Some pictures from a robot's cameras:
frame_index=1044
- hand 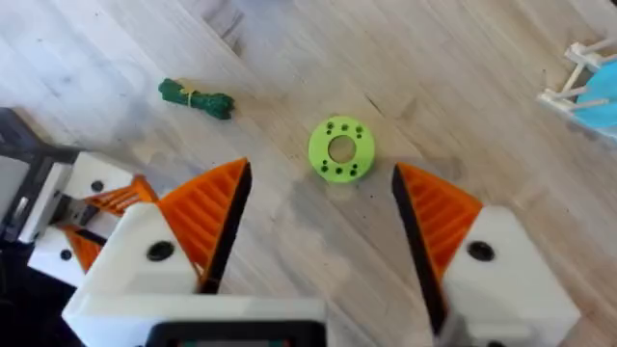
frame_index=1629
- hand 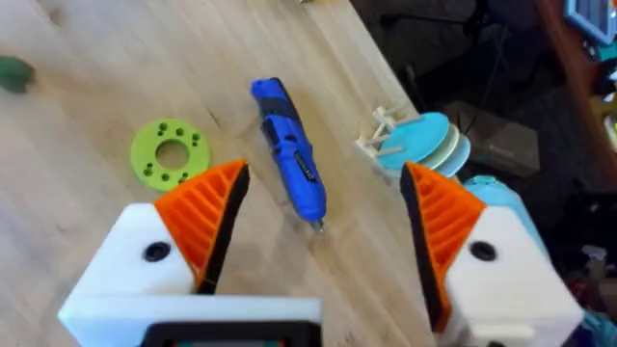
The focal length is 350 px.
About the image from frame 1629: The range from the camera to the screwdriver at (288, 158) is 47.0 cm.
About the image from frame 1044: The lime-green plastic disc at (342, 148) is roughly 8.8 cm across.
